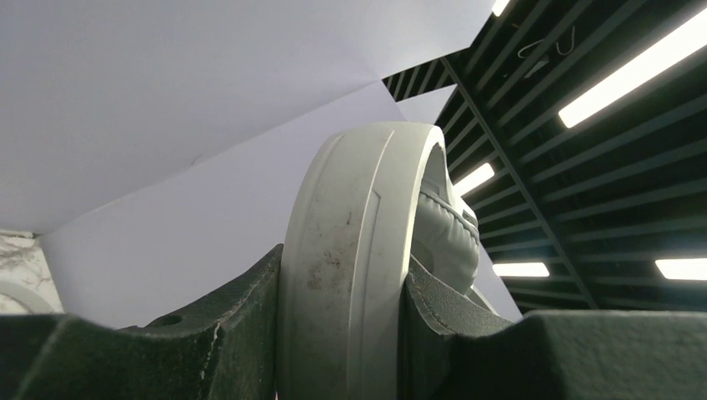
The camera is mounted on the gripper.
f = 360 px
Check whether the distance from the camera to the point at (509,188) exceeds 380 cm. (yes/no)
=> no
